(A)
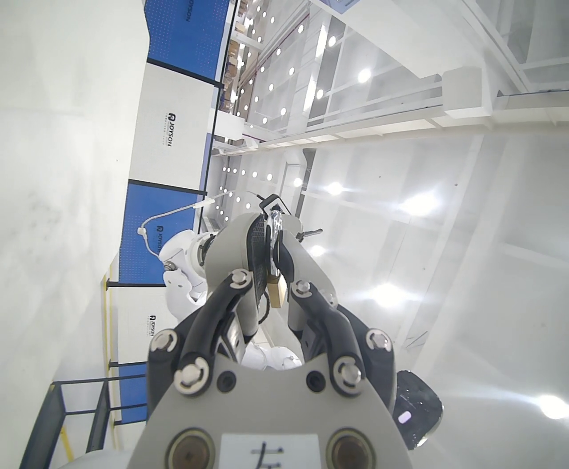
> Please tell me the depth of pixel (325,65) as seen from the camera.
7.31 m
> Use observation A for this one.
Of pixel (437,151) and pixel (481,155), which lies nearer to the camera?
pixel (481,155)
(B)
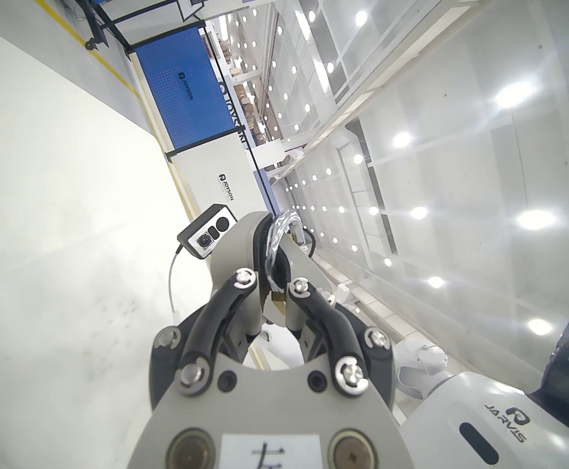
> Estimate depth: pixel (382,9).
3.95 m
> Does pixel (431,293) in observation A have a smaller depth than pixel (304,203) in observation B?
yes
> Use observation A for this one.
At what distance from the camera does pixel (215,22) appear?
2.36 m
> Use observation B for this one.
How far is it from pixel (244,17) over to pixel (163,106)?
6.93 m
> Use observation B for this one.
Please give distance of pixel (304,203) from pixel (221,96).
5.65 m
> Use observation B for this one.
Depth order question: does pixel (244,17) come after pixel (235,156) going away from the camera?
yes
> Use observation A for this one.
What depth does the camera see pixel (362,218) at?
6.04 m
